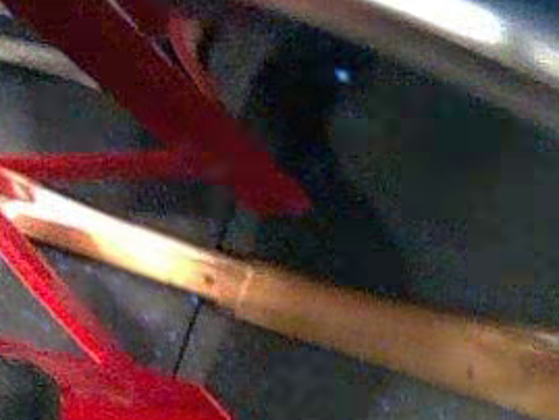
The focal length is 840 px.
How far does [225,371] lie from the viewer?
644 millimetres

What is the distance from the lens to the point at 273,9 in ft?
0.608

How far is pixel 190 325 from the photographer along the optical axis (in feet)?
2.174

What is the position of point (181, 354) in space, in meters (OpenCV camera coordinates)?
(-0.078, 0.115, 0.655)

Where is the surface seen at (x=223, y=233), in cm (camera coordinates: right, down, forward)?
(-4.1, 1.8, 60.9)

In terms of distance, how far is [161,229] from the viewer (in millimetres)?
609

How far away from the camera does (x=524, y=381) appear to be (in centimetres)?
64.0

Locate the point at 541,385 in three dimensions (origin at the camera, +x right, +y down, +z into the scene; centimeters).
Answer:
(19.7, 13.4, 63.7)

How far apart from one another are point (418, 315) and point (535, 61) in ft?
1.390

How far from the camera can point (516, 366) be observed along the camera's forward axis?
643mm

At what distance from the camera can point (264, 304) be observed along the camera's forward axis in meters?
0.682

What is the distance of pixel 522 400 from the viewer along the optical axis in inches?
25.02

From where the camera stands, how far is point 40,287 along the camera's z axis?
1.941 feet
